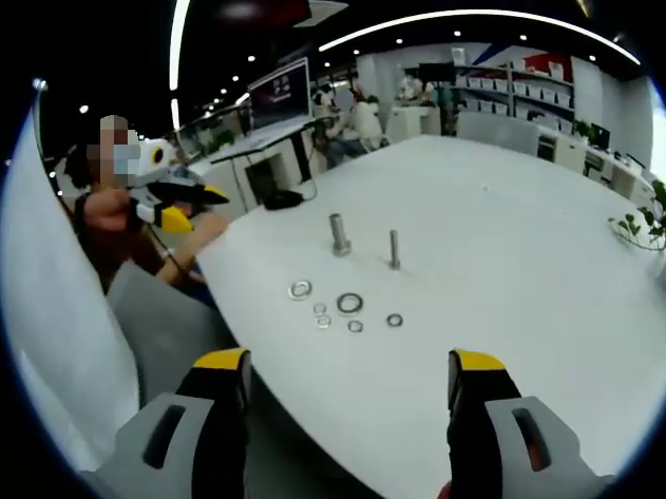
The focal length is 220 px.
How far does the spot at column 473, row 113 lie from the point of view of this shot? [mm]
~813mm.

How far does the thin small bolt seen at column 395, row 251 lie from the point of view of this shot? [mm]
~298mm.

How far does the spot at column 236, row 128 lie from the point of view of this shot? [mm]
~3859mm.

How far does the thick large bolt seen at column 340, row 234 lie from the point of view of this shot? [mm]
~345mm.

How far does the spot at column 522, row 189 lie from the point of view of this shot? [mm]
~425mm.

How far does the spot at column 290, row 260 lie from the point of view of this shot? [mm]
~383mm.

